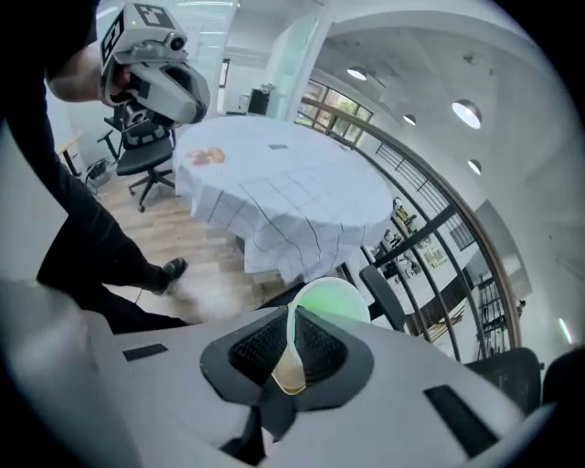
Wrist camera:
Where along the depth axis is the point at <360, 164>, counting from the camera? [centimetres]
Approx. 67.2 centimetres
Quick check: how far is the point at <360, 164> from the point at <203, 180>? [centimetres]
Approx. 76.7 centimetres
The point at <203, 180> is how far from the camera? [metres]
Approx. 0.264 metres
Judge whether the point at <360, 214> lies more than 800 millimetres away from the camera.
No
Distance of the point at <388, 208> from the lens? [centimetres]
Approx. 44.8 centimetres
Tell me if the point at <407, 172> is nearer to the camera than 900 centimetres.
Yes
